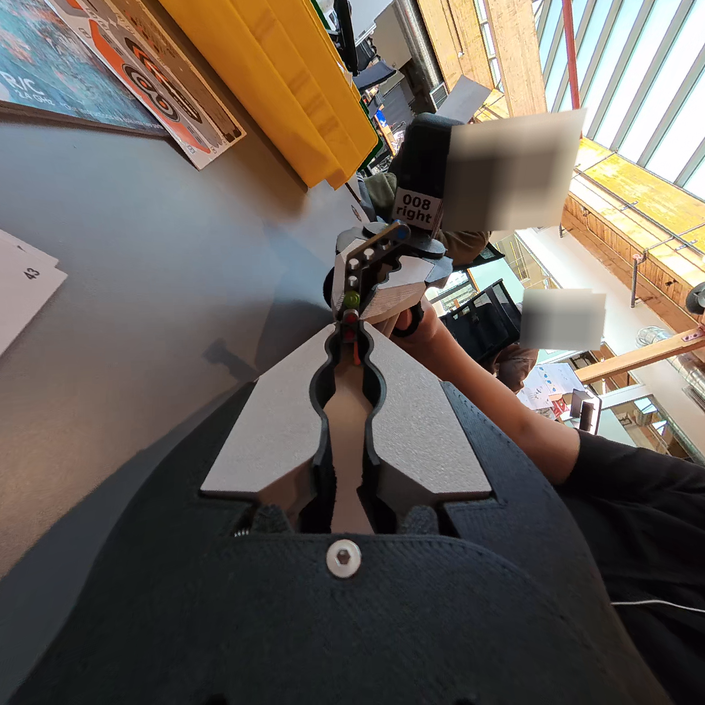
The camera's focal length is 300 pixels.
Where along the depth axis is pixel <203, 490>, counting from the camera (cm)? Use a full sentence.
The depth at pixel <203, 490> is 6.5 cm.
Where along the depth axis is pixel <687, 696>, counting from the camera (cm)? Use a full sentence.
The depth at pixel <687, 696> is 21.8 cm.
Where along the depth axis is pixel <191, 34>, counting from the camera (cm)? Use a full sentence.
The depth at pixel <191, 34> is 27.2 cm.
